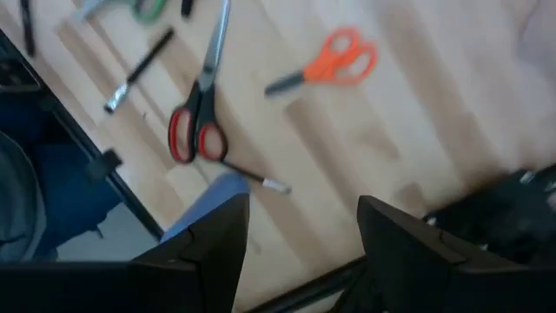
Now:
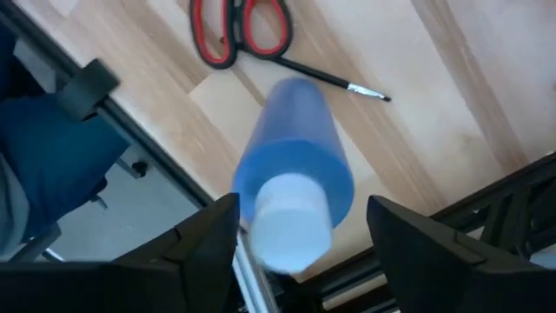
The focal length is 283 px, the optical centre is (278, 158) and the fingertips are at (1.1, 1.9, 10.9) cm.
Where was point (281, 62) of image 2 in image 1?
[223, 162]
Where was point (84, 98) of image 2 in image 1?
[99, 171]
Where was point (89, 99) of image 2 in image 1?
[102, 172]
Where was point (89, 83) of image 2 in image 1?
[103, 162]
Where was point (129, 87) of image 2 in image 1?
[127, 166]
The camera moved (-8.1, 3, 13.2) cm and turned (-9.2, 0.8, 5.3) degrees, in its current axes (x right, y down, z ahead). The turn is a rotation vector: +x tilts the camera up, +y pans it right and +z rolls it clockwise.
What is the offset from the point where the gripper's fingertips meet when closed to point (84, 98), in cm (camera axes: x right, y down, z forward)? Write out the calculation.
In image 1: (99, 171)
Lens distortion: small
Without the rotation = (99, 171) rotated by (9.2, -0.8, -5.3) degrees = (93, 142)
Parallax in y = 142 - 98 = 44 px
Pixels from centre = 142 - 158 = -16 px
Depth = (focal length × move down - pixels from centre × move ahead) / parallax = (283 × 3 - (-16) × 13.2) / 44 = (849 - (-211.2)) / 44 = 1060.2 / 44 = 24.1 cm
Right of the camera ≈ -16.8 cm
Down from the camera ≈ -5.1 cm
From the fingertips = (right, down, depth) - fingertips = (-16.8, -5.1, 24.1) - (1.1, 1.9, 10.9) = (-17.9, -7.0, 13.2) cm
Would the fingertips close on that exact spot? no
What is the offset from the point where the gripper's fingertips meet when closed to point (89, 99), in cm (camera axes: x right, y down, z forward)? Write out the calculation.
In image 1: (102, 172)
Lens distortion: small
Without the rotation = (102, 172) rotated by (9.2, -0.8, -5.3) degrees = (96, 143)
Parallax in y = 143 - 99 = 44 px
Pixels from centre = 143 - 158 = -15 px
Depth = (focal length × move down - pixels from centre × move ahead) / parallax = (283 × 3 - (-15) × 13.2) / 44 = (849 - (-198)) / 44 = 1047 / 44 = 23.8 cm
Right of the camera ≈ -16.1 cm
Down from the camera ≈ -5.0 cm
From the fingertips = (right, down, depth) - fingertips = (-16.1, -5.0, 23.8) - (1.1, 1.9, 10.9) = (-17.2, -6.9, 12.9) cm
Would the fingertips close on that exact spot? no
